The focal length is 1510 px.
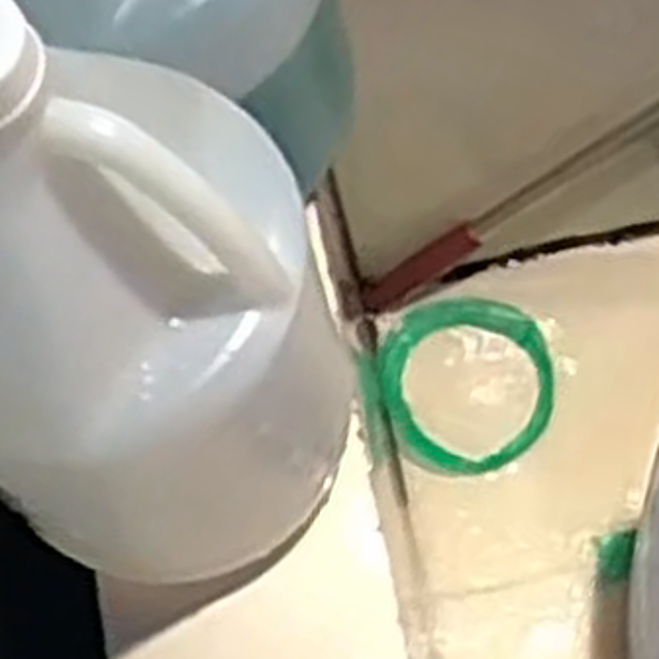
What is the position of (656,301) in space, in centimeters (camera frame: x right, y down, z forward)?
(24.1, -2.1, 110.3)

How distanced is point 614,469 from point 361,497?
0.422 m

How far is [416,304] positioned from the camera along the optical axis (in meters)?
1.079

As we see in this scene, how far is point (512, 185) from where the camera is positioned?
1.023m

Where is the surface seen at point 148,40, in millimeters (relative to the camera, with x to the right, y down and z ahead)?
(-66, -106, 570)

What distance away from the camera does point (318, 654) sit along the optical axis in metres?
0.627

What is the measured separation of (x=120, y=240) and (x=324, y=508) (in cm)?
21.3

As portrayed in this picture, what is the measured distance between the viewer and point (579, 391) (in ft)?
3.499

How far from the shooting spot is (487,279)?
110.3 cm

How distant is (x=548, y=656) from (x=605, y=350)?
238 mm

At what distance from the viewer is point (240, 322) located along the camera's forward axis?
49.3cm

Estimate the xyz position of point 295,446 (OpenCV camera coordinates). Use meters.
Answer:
(-0.014, 0.049, 0.629)

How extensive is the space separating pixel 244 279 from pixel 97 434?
7.0 cm

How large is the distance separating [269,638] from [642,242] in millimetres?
563

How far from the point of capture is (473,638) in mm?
997

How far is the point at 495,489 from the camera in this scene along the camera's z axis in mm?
1033

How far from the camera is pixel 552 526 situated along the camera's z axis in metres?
1.022
